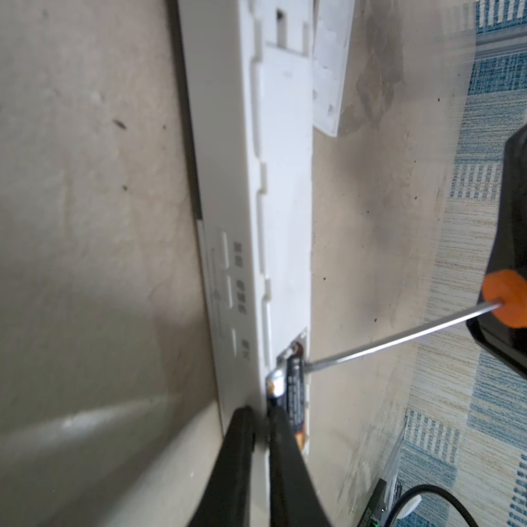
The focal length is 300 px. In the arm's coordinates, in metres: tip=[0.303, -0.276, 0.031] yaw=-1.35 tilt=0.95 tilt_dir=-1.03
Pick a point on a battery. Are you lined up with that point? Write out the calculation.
Battery: pixel (296, 401)
Where the gripper would land if lowered straight down: (219, 403)
Gap right in the picture ≈ 0.011 m
Gap up in the picture ≈ 0.005 m
Picture right, in the arm's axes = (cos(yaw), sin(yaw)) = (cos(-1.35), sin(-1.35)) = (0.219, -0.976)
Picture up, in the arm's axes = (-sin(yaw), cos(yaw)) = (0.976, 0.219)
Move = gap right × picture right + gap up × picture up = 0.011 × (0.219, -0.976) + 0.005 × (0.976, 0.219) = (0.007, -0.010) m
Target = tip + move = (0.303, -0.276) + (0.007, -0.010) = (0.310, -0.286) m
Distance to move = √(0.007² + (-0.010)²) = 0.012 m
Lined up (within 0.02 m)? 0.012 < 0.02, so yes
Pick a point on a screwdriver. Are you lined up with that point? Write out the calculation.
Screwdriver: pixel (511, 304)
Where the gripper would land if lowered straight down: (219, 403)
Gap right in the picture ≈ 0.068 m
Gap up in the picture ≈ 0.031 m
Picture right, in the arm's axes = (cos(yaw), sin(yaw)) = (cos(-1.35), sin(-1.35)) = (0.219, -0.976)
Picture up, in the arm's axes = (-sin(yaw), cos(yaw)) = (0.976, 0.219)
Move = gap right × picture right + gap up × picture up = 0.068 × (0.219, -0.976) + 0.031 × (0.976, 0.219) = (0.045, -0.060) m
Target = tip + move = (0.303, -0.276) + (0.045, -0.060) = (0.348, -0.336) m
Distance to move = √(0.045² + (-0.060)²) = 0.075 m
Lined up (within 0.02 m)? 0.075 ≥ 0.02, so no
